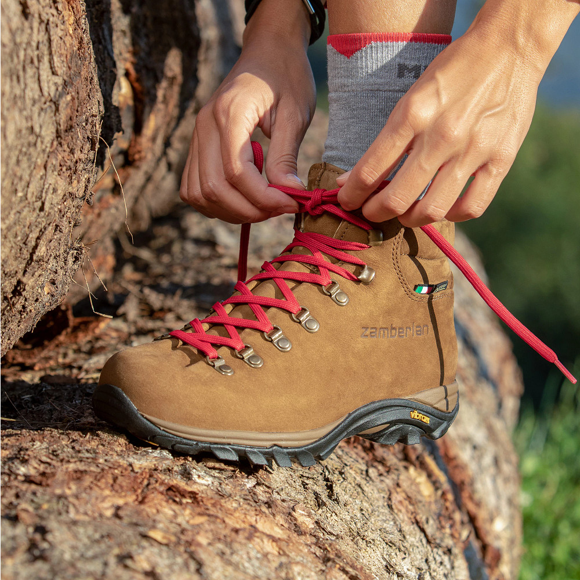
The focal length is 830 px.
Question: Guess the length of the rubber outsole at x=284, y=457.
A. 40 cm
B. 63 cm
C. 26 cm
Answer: C

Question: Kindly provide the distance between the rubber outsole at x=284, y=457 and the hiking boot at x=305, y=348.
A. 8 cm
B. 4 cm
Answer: A

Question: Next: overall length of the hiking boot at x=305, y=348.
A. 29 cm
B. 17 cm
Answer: A

